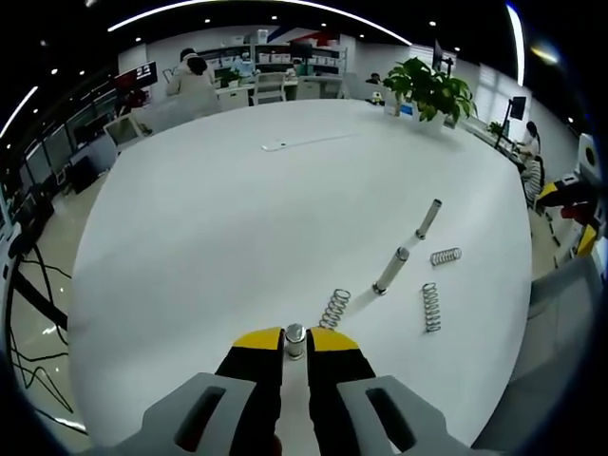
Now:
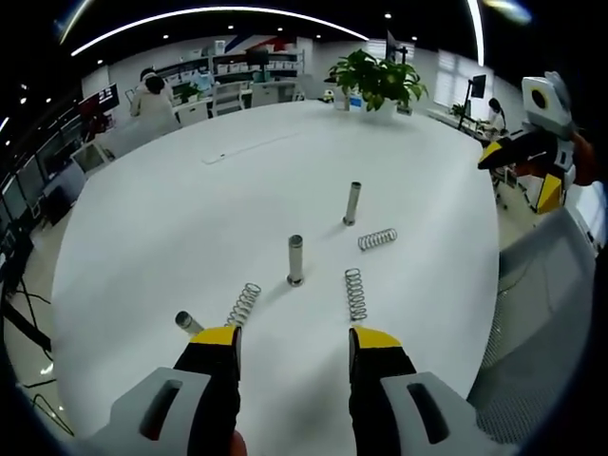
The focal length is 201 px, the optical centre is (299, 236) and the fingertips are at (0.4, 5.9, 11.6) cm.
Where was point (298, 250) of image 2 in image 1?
[402, 262]
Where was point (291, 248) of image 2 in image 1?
[397, 260]
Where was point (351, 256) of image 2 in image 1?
[424, 270]
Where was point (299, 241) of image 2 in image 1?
[405, 254]
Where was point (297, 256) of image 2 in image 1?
[398, 267]
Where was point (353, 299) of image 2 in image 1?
[430, 313]
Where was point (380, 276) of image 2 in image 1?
[448, 293]
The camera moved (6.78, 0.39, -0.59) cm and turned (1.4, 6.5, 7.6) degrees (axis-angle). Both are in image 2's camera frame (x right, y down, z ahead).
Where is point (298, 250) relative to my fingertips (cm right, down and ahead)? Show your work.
In image 1: (402, 262)
Lens distortion: too large to triangulate
Depth: about 15.8 cm
Right of the camera = (x - centre x) * depth / focal length = (298 - 299) * 15.8 / 201 = -0.1 cm
Down from the camera = (y - centre y) * depth / focal length = (250 - 236) * 15.8 / 201 = 1.1 cm
Offset = (right, down, depth) - fingertips = (-0.1, 1.1, 15.8) - (0.4, 5.9, 11.6) = (-0.5, -4.8, 4.2) cm
Would closing now pinch that exact spot? no
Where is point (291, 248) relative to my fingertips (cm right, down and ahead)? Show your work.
In image 1: (397, 260)
Lens distortion: too large to triangulate
Depth: about 15.7 cm
Right of the camera = (x - centre x) * depth / focal length = (291 - 299) * 15.7 / 201 = -0.6 cm
Down from the camera = (y - centre y) * depth / focal length = (248 - 236) * 15.7 / 201 = 0.9 cm
Offset = (right, down, depth) - fingertips = (-0.6, 0.9, 15.7) - (0.4, 5.9, 11.6) = (-1.0, -5.0, 4.1) cm
Would closing now pinch that exact spot? no
